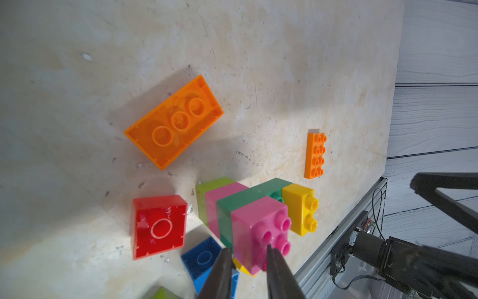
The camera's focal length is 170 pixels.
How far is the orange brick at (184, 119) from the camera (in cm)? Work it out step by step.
True size ~ 6.1 cm
Edge pixels: (142, 151), (214, 97)
Apparent size = sqrt((214 - 142)**2 + (151 - 97)**2) = 90 px
Distance from the camera = focal length * true size / apparent size = 170 * 6.1 / 90 = 11.5 cm
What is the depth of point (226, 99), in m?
0.150
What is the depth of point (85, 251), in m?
0.105
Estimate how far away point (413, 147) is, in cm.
54.3
